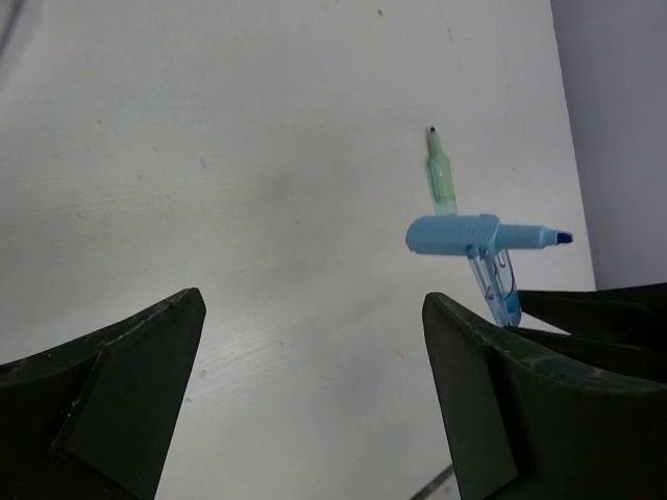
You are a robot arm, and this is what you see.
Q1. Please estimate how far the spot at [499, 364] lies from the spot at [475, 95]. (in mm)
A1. About 488 mm.

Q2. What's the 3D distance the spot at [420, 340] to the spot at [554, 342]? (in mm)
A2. About 212 mm.

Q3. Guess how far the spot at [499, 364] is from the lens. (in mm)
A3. About 85 mm.

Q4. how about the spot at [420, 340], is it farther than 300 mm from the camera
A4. Yes.

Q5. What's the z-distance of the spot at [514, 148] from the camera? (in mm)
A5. About 543 mm.

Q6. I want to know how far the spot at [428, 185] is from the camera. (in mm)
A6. About 439 mm.

